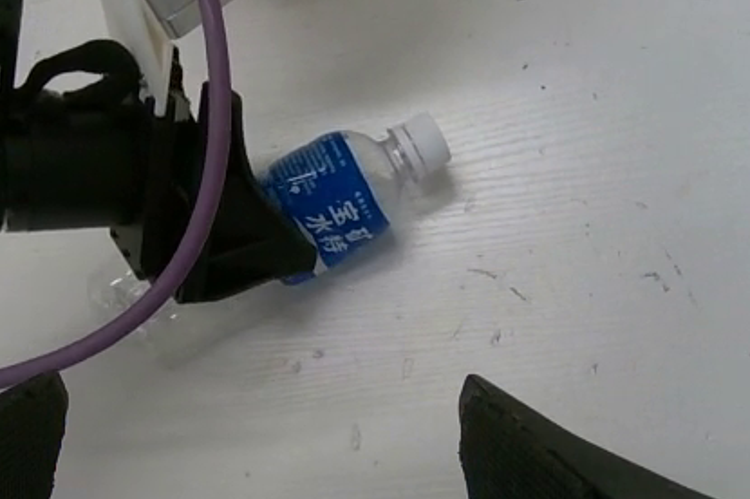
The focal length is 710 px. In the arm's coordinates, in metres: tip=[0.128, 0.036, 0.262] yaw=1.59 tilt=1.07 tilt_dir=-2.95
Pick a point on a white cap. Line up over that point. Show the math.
White cap: at (420, 136)
Where the gripper would land: (421, 412)
Gap right in the image: about 0.008 m
Gap up in the image: about 0.145 m
Image right, in the arm's axes = (cos(yaw), sin(yaw)) = (cos(1.59), sin(1.59)) = (-0.019, 1.000)
Image up, in the arm's axes = (-sin(yaw), cos(yaw)) = (-1.000, -0.019)
Move = gap right * image right + gap up * image up = 0.008 * (-0.019, 1.000) + 0.145 * (-1.000, -0.019) = (-0.145, 0.005) m
New position = tip + move = (0.128, 0.036) + (-0.145, 0.005) = (-0.017, 0.041) m
Length of the move = sqrt((-0.145)^2 + 0.005^2) = 0.145 m
Already lined up (within 0.02 m)? 0.145 >= 0.02, so no
